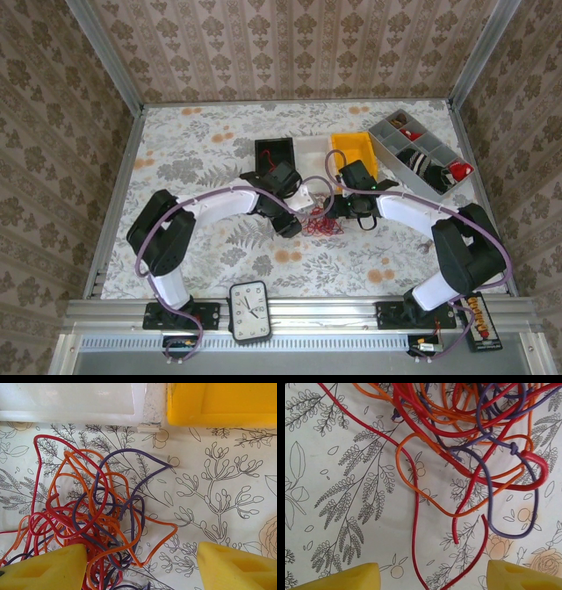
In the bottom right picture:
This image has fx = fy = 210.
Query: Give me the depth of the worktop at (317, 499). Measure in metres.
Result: 0.123
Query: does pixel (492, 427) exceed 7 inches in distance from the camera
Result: no
